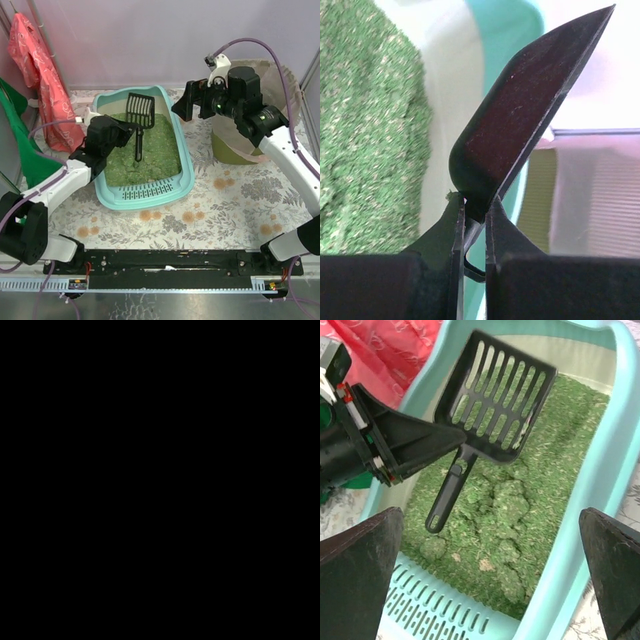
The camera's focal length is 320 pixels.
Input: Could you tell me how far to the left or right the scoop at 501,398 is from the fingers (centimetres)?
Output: right 1.0 centimetres
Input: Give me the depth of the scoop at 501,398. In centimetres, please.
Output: 33.1 centimetres
